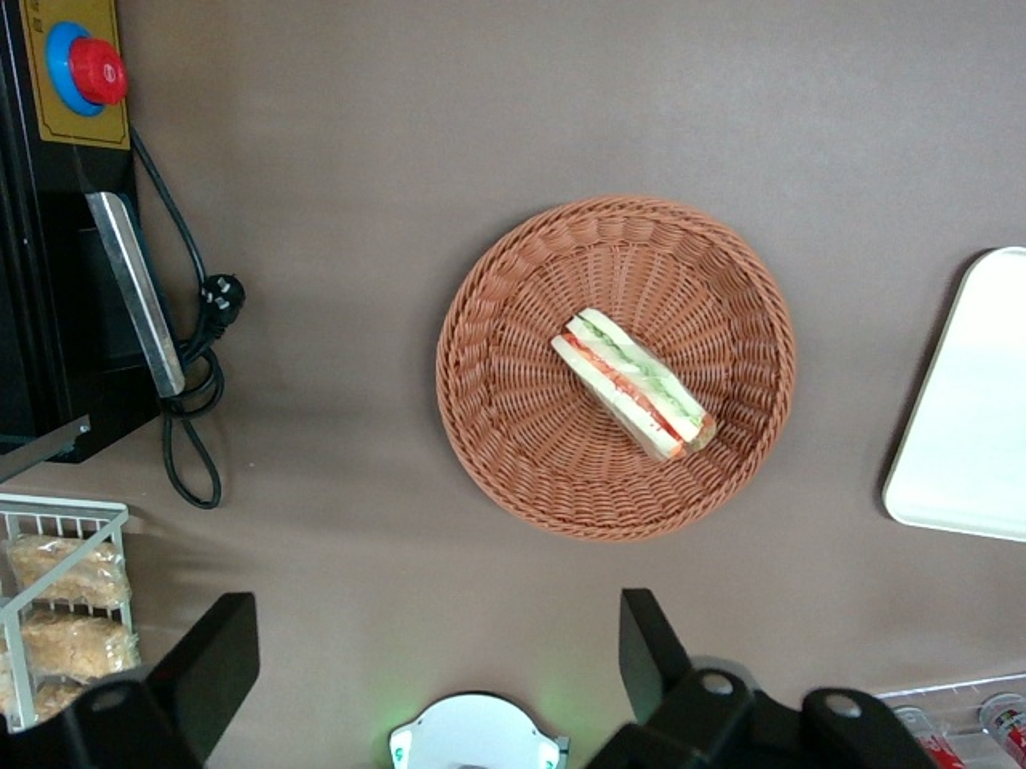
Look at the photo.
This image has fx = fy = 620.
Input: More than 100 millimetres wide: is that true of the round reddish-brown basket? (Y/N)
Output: Y.
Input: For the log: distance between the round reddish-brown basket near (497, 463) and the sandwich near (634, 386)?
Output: Roughly 149 millimetres.
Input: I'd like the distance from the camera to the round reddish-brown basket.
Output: Roughly 553 millimetres.
